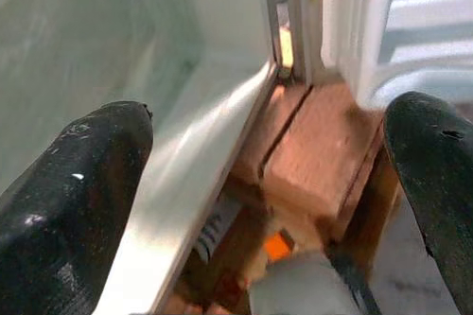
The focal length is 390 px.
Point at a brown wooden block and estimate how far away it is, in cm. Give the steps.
Position in the image: (314, 164)
Opposite edges: (286, 131), (359, 166)
Size in the image = sqrt((359 - 286)^2 + (166 - 131)^2) = 81 px
Actual size: about 8.6 cm
Distance from the camera = focal length * actual size / size in the image = 390 * 8.6 / 81 = 41.4 cm
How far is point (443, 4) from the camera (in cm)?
25.9
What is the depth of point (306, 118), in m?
0.437
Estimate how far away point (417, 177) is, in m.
0.085
